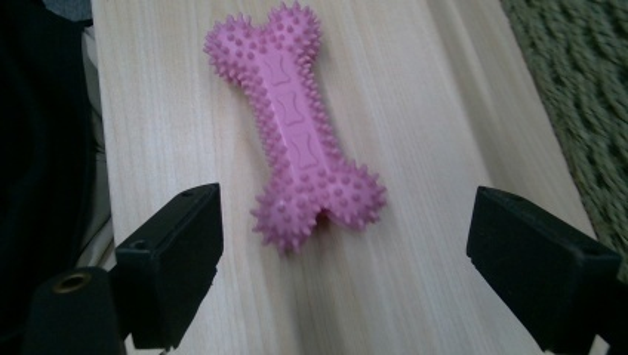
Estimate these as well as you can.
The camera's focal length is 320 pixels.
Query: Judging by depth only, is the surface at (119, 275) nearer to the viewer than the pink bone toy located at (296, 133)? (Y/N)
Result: Y
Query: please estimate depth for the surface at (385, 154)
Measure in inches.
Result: 6.6 in
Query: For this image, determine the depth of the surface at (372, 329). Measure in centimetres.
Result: 14.8 cm
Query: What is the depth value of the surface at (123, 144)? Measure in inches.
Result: 6.5 in
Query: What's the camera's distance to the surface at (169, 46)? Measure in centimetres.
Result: 18.0 cm
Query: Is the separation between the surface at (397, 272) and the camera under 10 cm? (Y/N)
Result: N
